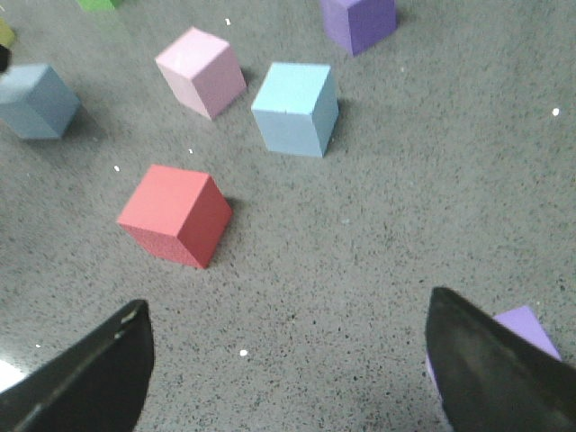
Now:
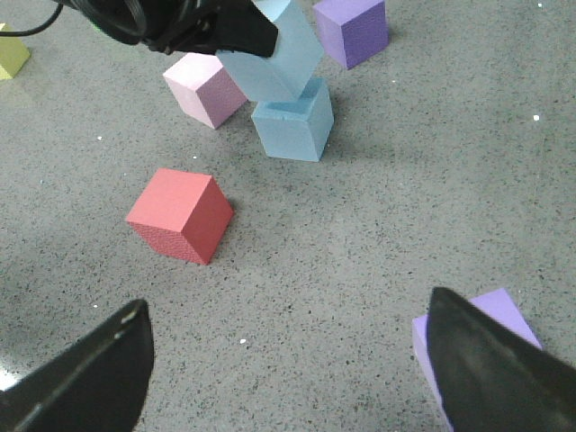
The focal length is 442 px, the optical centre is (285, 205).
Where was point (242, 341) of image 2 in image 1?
[243, 353]
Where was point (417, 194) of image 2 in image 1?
[428, 195]
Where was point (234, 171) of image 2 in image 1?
[232, 166]
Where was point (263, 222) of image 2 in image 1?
[264, 223]
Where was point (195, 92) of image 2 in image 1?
[190, 80]
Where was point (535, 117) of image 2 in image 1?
[555, 111]
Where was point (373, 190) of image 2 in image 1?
[380, 189]
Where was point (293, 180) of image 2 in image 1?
[296, 177]
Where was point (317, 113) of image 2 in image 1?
[321, 106]
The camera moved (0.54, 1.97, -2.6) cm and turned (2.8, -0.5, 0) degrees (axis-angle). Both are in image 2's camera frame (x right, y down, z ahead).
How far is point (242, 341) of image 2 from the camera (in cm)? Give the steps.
In image 1: (243, 353)
Lens distortion: small
Corrected for the turn = (243, 353) rotated by (-2.8, 0.5, 0) degrees = (246, 377)
Shift in y = 377 - 341 = 36 px
Pixels from centre = 377 - 205 = 172 px
Depth = (focal length * move down - pixels from centre * move ahead) / shift = (442 * 1.97 - 172 * (-2.6)) / 36 = (870.74 - (-447.2)) / 36 = 1317.94 / 36 = 36.6 cm
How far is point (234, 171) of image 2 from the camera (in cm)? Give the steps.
In image 1: (232, 166)
Lens distortion: small
Corrected for the turn = (232, 166) rotated by (-2.8, 0.5, 0) degrees = (236, 188)
Shift in y = 188 - 171 = 17 px
Pixels from centre = 188 - 205 = -17 px
Depth = (focal length * move down - pixels from centre * move ahead) / shift = (442 * 1.97 - (-17) * (-2.6)) / 17 = (870.74 - 44.2) / 17 = 826.54 / 17 = 48.6 cm
